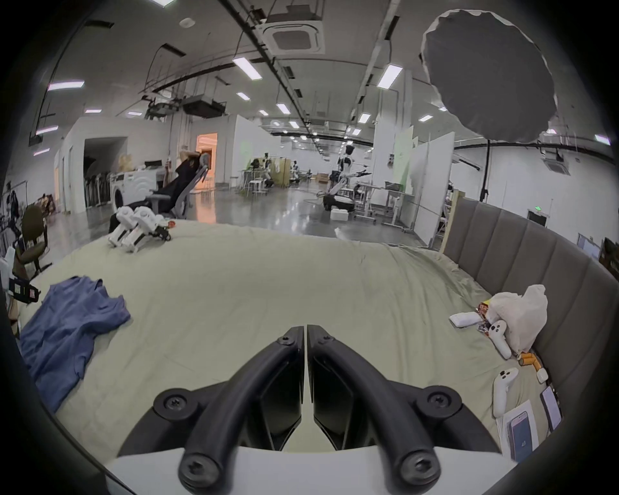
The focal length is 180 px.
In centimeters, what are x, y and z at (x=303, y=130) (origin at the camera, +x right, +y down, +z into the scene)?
(-26.8, -474.9, 644.1)

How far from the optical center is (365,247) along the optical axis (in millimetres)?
853

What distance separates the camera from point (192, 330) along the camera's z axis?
1.006 feet

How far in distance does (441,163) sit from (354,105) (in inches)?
219.94

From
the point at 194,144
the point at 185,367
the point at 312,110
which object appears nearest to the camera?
the point at 185,367

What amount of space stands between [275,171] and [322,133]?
8.203 feet

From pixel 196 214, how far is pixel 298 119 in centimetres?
588.9

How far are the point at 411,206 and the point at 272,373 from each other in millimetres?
3899

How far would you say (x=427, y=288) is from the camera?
54.7 centimetres

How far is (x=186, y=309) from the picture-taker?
356 millimetres

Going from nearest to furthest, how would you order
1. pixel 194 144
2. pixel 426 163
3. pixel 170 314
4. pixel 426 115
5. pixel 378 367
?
pixel 378 367, pixel 170 314, pixel 426 163, pixel 426 115, pixel 194 144

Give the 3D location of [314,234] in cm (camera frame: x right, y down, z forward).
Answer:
(6.4, -18.8, 251.3)

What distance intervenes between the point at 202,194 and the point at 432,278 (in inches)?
242.21

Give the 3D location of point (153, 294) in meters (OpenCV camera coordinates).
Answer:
(-0.421, 0.124, 0.364)

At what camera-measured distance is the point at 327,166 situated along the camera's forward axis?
6.46m

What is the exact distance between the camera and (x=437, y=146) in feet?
7.05

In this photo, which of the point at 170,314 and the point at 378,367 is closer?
the point at 378,367

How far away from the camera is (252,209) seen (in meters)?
3.59

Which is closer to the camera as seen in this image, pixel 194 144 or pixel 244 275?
pixel 244 275

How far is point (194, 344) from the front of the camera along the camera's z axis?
0.28 meters

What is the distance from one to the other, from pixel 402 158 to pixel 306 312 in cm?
399.7

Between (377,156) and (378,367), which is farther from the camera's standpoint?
(377,156)

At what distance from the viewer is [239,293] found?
44.9 cm
